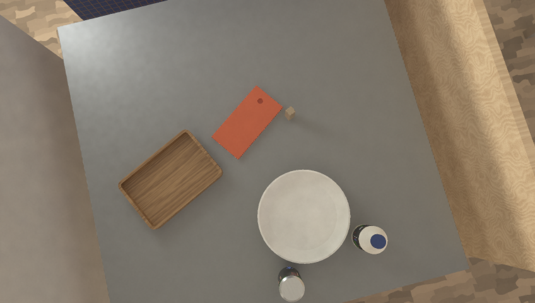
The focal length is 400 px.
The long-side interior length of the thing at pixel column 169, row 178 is 8.0 inches.
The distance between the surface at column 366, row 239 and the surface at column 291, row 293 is 7.7 inches.
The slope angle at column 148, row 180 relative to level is 0°.
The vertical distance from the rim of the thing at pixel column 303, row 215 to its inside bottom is 0.9 inches.
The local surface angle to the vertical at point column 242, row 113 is 90°.
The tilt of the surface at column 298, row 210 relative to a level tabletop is 0°.
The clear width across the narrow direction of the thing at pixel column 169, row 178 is 5.2 inches.
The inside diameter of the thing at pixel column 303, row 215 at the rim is 8.4 inches.
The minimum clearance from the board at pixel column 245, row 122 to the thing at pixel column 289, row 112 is 0.6 inches.
